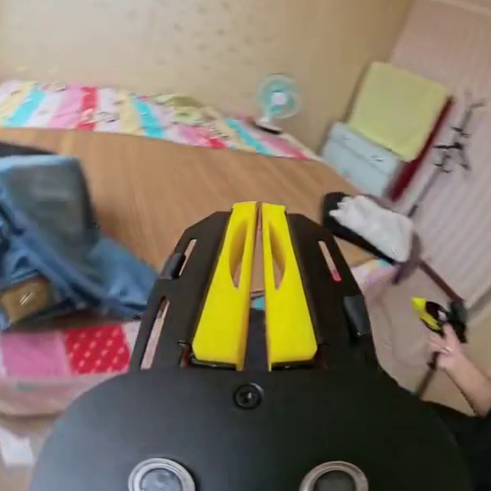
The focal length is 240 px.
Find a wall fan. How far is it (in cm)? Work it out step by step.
Location: (279, 98)
Edges: (259, 101), (299, 107)
Size in the image = √((299 - 259)² + (107 - 101)²) = 40 px
Actual size ≈ 35.9 cm
Depth = focal length · actual size / size in the image = 240 · 35.9 / 40 = 215.4 cm
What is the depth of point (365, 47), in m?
2.456
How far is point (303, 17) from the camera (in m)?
1.874
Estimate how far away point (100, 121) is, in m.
1.068
